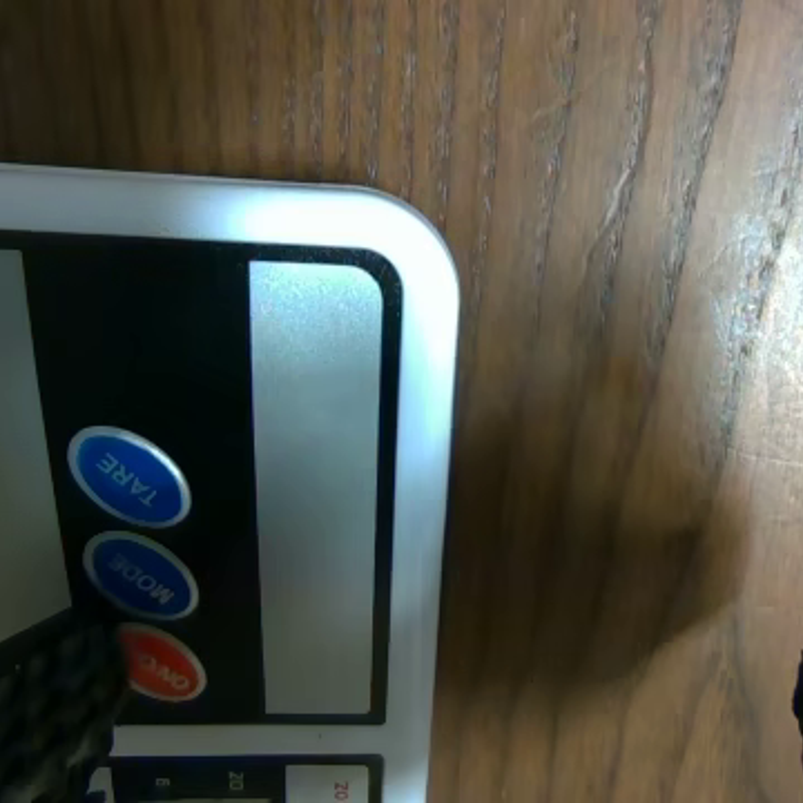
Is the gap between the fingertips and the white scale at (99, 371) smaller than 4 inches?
Yep

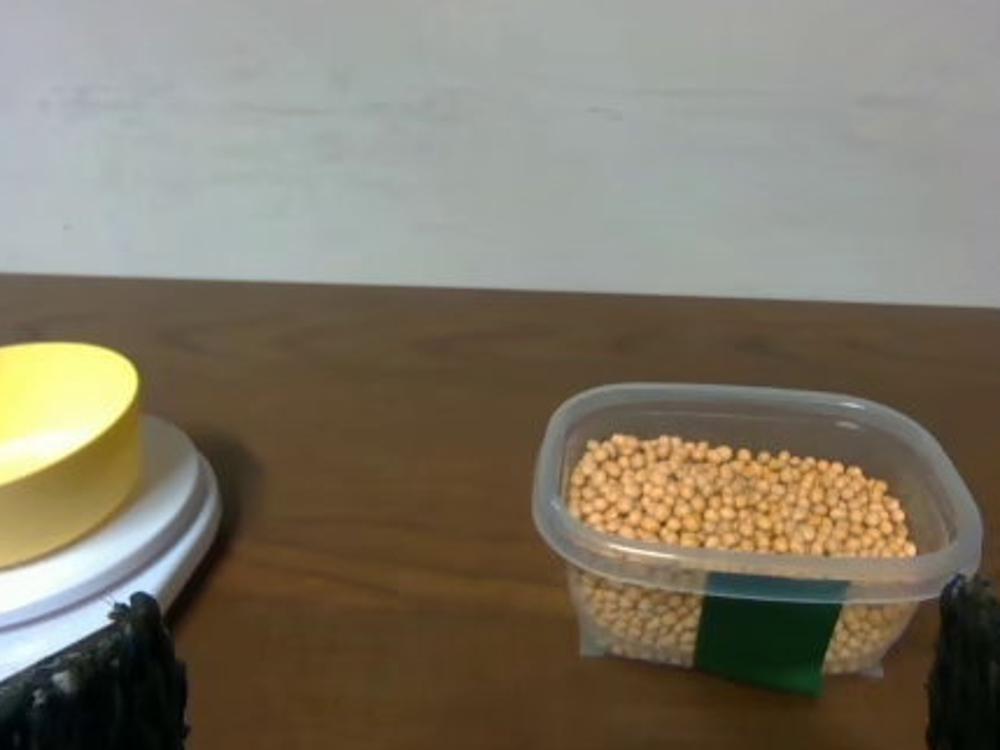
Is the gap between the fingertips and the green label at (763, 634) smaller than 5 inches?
Nope

